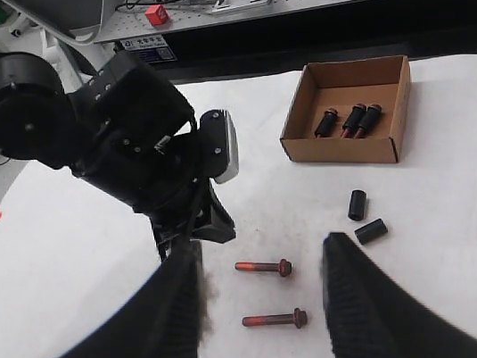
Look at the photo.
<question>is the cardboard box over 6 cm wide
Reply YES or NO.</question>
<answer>YES.</answer>
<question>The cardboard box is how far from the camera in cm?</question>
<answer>About 56.2 cm.</answer>
